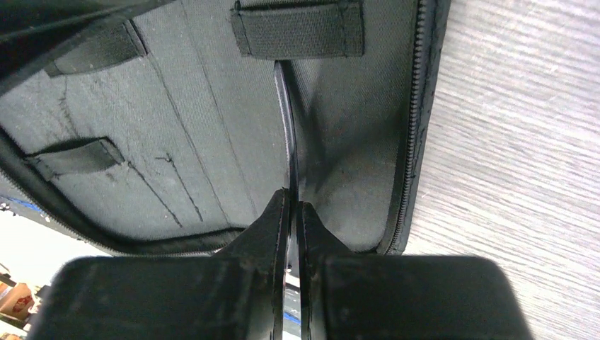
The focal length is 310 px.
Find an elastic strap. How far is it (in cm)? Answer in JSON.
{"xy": [297, 32], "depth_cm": 9.6}
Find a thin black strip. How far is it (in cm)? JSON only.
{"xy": [291, 142], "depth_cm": 12.5}
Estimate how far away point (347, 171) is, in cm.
13.5
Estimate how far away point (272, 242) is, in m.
0.090
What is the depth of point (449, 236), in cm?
15.4
